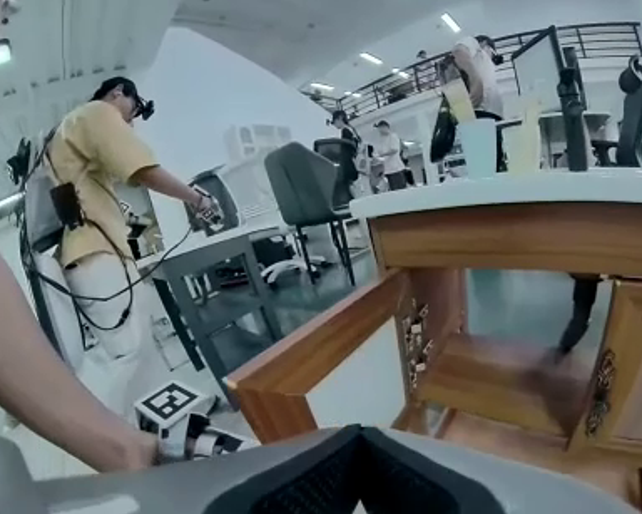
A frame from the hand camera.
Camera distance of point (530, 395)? ~0.30 metres
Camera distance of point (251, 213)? ~1.74 metres
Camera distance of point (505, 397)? ~0.31 metres
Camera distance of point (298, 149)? ~1.22 metres
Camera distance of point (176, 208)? ~2.31 metres
